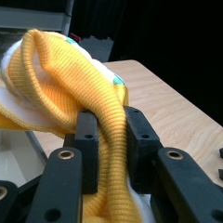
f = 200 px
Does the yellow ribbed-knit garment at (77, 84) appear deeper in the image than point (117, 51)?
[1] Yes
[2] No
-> [2]
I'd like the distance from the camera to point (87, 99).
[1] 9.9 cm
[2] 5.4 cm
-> [1]
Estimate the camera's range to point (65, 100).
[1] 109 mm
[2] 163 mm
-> [1]
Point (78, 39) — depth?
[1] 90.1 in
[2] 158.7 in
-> [1]
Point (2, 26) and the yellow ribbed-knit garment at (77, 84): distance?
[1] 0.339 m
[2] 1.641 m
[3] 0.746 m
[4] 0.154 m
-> [2]
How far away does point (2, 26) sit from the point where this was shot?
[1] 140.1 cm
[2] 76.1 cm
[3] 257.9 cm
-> [1]
